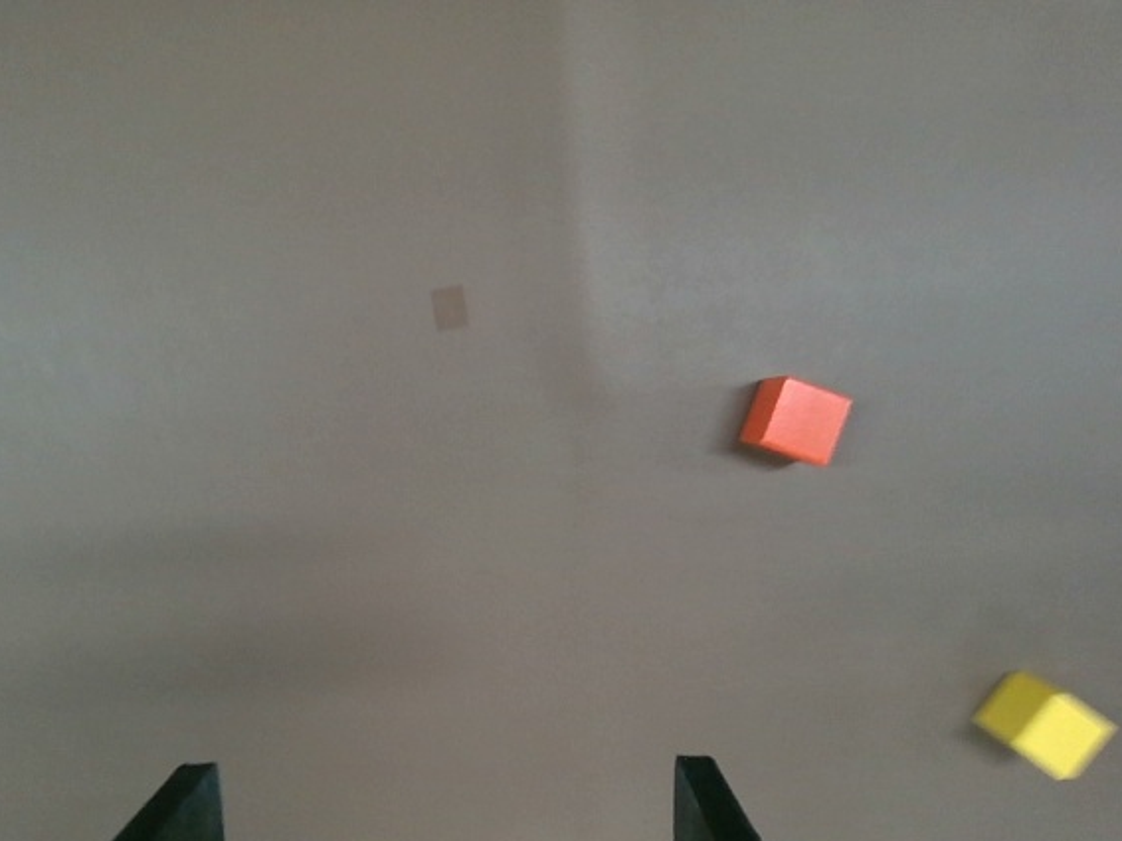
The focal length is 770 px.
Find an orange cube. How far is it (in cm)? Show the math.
Pixel: (798, 422)
Edges: (749, 406), (839, 436)
Size in pixels = √((839 - 749)² + (436 - 406)²) = 95 px
Real size ≈ 6.4 cm
Depth = focal length × real size / size in pixels = 770 × 6.4 / 95 = 51.9 cm
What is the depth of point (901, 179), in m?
0.552
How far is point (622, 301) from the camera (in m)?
0.557
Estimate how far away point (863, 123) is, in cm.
54.7
